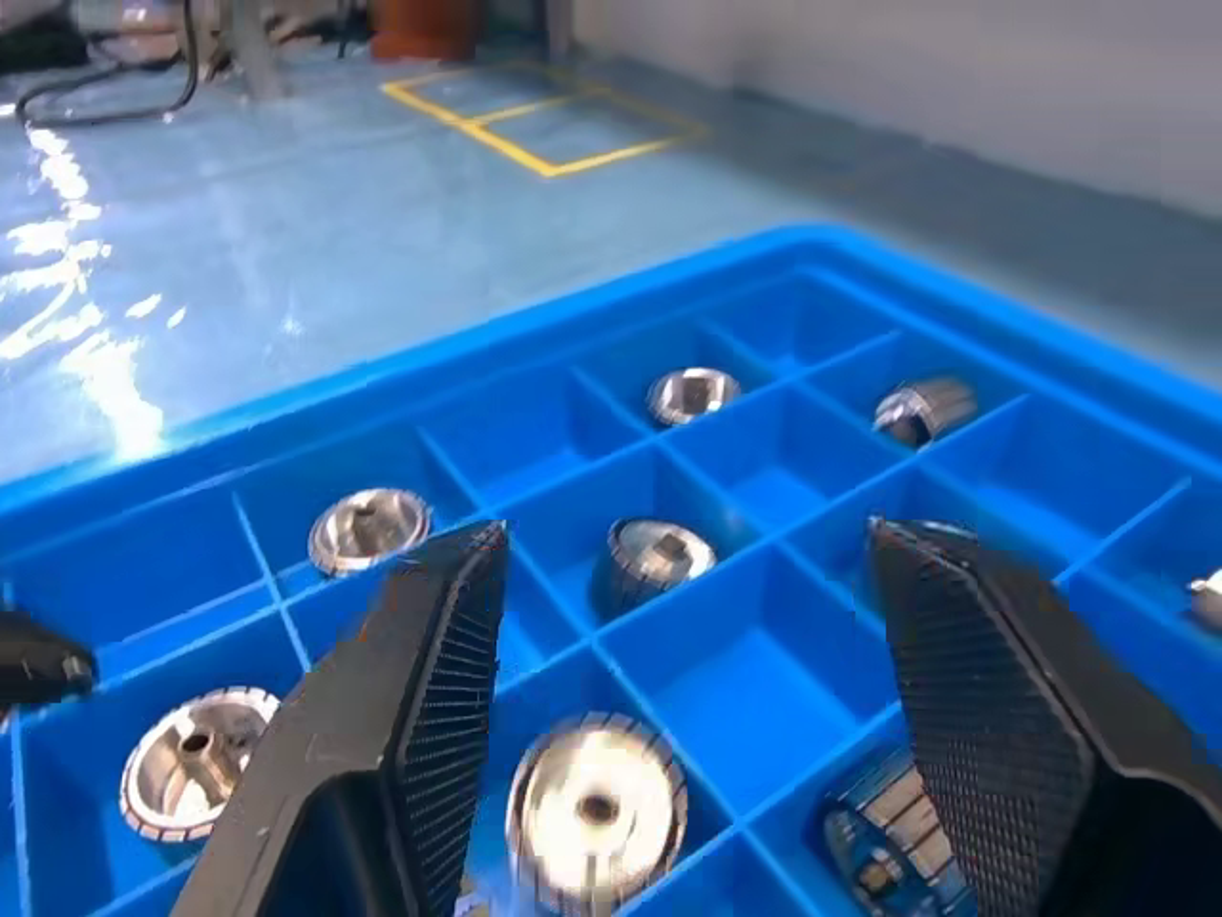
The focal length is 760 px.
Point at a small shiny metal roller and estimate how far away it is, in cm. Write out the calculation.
Pixel: (596, 820)
Endpoints: (506, 815), (686, 815)
Apparent span = 686 - 506 = 180 px
Real span ≈ 3.9 cm
Distance from the camera = focal length · real span / apparent span = 760 · 3.9 / 180 = 16.5 cm
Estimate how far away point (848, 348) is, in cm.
28.6
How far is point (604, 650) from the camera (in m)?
0.186
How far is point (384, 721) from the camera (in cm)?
6.3
